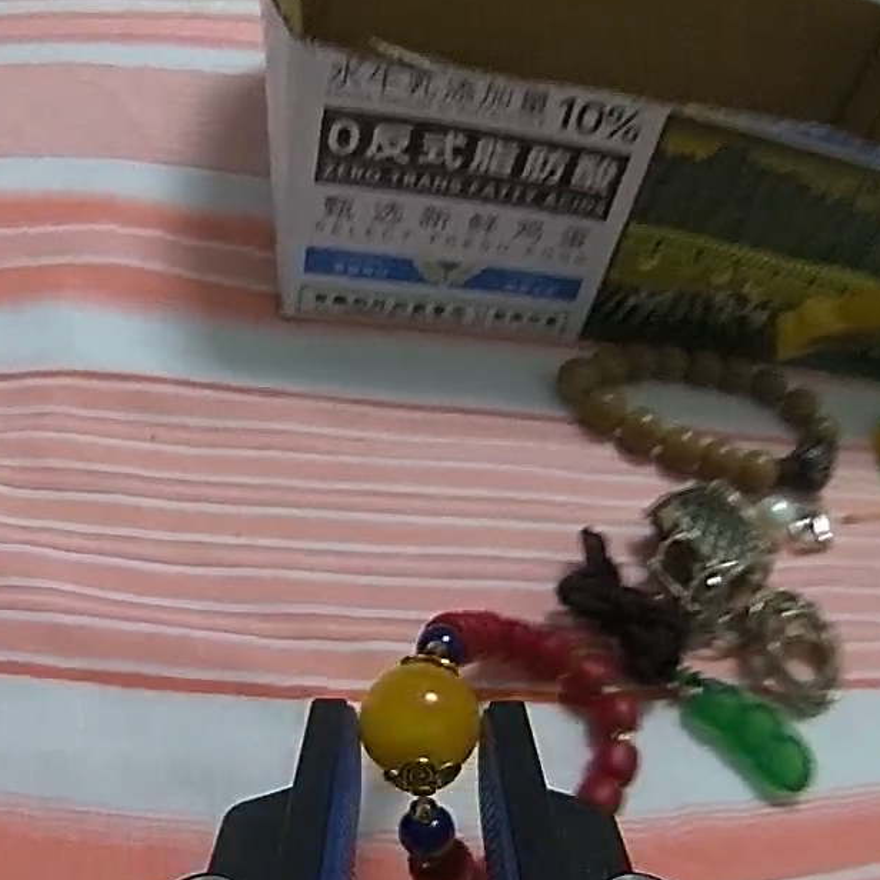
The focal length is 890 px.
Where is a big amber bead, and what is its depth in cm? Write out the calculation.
Position in the image: (422, 716)
Edges: (382, 676), (458, 769)
Size in pixels = sqrt((458 - 382)^2 + (769 - 676)^2) = 120 px
Physical size ≈ 1.7 cm
Distance = focal length * physical size / size in pixels = 890 * 1.7 / 120 = 12.6 cm
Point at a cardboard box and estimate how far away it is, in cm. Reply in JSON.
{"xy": [542, 109], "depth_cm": 19.3}
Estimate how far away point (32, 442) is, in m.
0.195
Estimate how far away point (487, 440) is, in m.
0.221
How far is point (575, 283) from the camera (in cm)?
23.6
